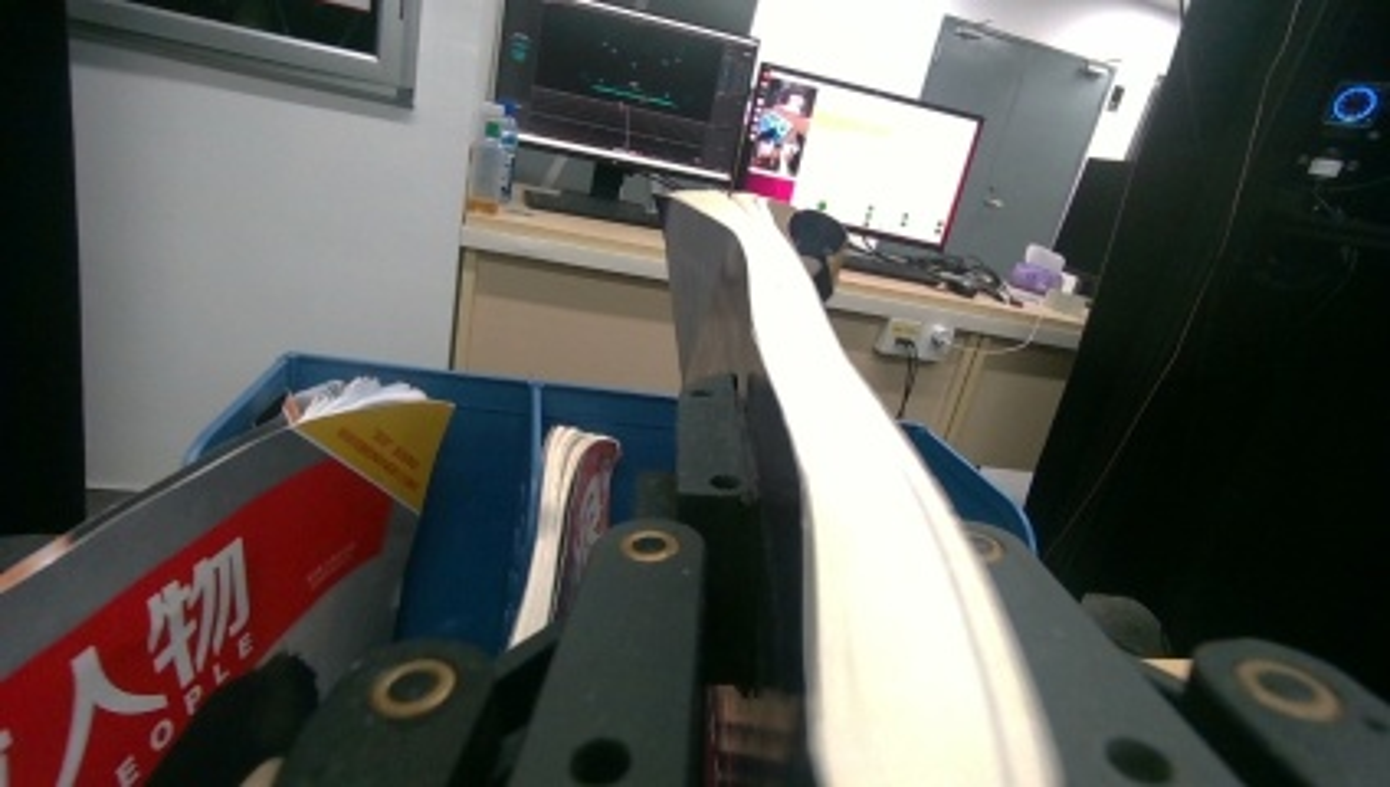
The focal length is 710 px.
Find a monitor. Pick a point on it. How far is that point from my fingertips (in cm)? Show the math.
Where the fingertips would meet: pixel (757, 440), depth ≈ 11.4 cm
Monitor: pixel (857, 152), depth ≈ 184.3 cm
Forward = object depth − fingertip depth = 184.3 − 11.4 = 172.9 cm
Right of the fingertips ≈ 40.5 cm
Down from the fingertips ≈ -63.3 cm
Distance = √(forward² + right² + down²) = √(172.9² + 40.5² + (-63.3)²) = 188.5 cm
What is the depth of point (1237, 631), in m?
1.48
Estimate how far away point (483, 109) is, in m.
1.33
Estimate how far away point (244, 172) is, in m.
1.25
